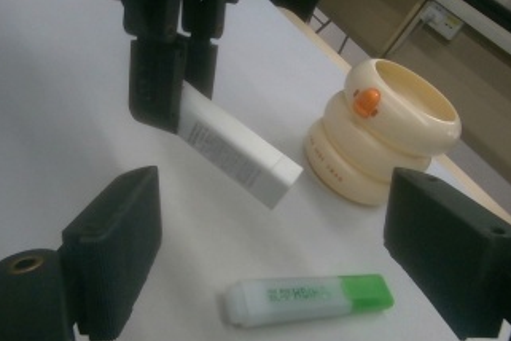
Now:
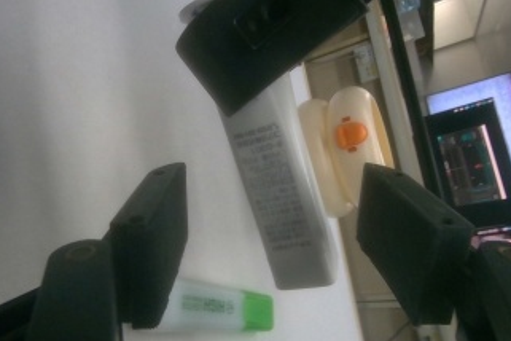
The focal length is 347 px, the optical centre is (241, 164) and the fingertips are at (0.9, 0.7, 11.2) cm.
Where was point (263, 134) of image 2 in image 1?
[196, 131]
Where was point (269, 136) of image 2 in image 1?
[199, 129]
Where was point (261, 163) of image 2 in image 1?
[208, 146]
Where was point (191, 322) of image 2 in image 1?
[286, 310]
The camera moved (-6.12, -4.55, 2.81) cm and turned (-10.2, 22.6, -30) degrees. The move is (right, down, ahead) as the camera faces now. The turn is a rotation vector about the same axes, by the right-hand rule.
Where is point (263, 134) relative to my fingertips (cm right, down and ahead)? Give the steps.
Match in image 1: (196, 131)
Lens distortion: small
Without the rotation = (196, 131) rotated by (10.2, -22.6, 30) degrees = (89, -1)
Parallax in x = 89 - 263 = -174 px
Pixels from centre = 89 - 241 = -152 px
Depth = (focal length · move right - pixels from centre · move ahead) / parallax = (347 · (-6.12) - (-152) · 2.81) / (-174) = (-2123.64 - (-427.12)) / (-174) = -1696.52 / (-174) = 9.8 cm
Right of the camera = (x - centre x) · depth / focal length = (263 - 241) · 9.8 / 347 = 0.6 cm
Down from the camera = (y - centre y) · depth / focal length = (134 - 164) · 9.8 / 347 = -0.8 cm
From the fingertips = (right, down, depth) - fingertips = (0.6, -0.8, 9.8) - (0.9, 0.7, 11.2) = (-0.3, -1.5, -1.4) cm
Between the fingers? no
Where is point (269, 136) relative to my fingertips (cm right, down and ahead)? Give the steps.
Match in image 1: (199, 129)
Lens distortion: small
Without the rotation = (199, 129) rotated by (10.2, -22.6, 30) degrees = (93, 0)
Parallax in x = 93 - 269 = -176 px
Pixels from centre = 93 - 241 = -148 px
Depth = (focal length · move right - pixels from centre · move ahead) / parallax = (347 · (-6.12) - (-148) · 2.81) / (-176) = (-2123.64 - (-415.88)) / (-176) = -1707.76 / (-176) = 9.7 cm
Right of the camera = (x - centre x) · depth / focal length = (269 - 241) · 9.7 / 347 = 0.8 cm
Down from the camera = (y - centre y) · depth / focal length = (136 - 164) · 9.7 / 347 = -0.8 cm
From the fingertips = (right, down, depth) - fingertips = (0.8, -0.8, 9.7) - (0.9, 0.7, 11.2) = (-0.1, -1.5, -1.5) cm
Between the fingers? no
